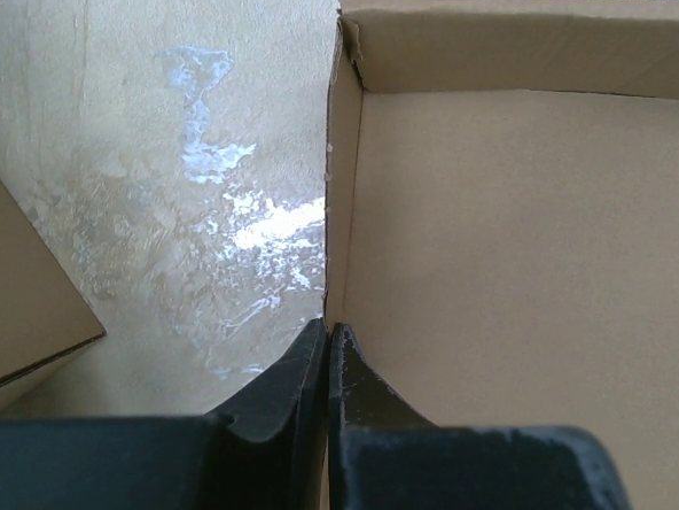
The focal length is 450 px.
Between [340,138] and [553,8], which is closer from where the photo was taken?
[553,8]

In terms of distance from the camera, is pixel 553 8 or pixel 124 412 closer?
pixel 553 8

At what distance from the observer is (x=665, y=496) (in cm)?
17.4

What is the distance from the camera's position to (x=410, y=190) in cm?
17.6

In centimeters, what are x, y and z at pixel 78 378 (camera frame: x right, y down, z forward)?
(-12.6, 6.0, 21.9)

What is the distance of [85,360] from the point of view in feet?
0.711

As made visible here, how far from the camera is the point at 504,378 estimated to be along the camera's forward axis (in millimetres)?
179

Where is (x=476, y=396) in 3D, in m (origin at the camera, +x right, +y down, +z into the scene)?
(0.057, 0.059, 0.182)

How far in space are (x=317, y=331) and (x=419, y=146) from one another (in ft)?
0.283

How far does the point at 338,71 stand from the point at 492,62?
0.052 m

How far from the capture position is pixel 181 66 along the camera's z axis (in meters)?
0.190

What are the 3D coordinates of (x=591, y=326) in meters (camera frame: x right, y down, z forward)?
(0.099, 0.028, 0.171)

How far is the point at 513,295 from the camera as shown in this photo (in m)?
0.175

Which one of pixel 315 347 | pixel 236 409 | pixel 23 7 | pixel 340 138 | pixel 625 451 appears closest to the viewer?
pixel 236 409

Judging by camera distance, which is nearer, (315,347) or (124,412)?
(315,347)

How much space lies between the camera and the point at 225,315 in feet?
0.660

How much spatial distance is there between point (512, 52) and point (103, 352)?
0.699 ft

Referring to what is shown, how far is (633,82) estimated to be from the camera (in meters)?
0.148

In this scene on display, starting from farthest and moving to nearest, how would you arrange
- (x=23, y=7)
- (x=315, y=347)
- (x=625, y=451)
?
(x=23, y=7), (x=625, y=451), (x=315, y=347)

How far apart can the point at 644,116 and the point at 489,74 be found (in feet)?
0.201

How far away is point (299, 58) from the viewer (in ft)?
0.596

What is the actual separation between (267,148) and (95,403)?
149mm

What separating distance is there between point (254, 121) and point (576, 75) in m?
0.123
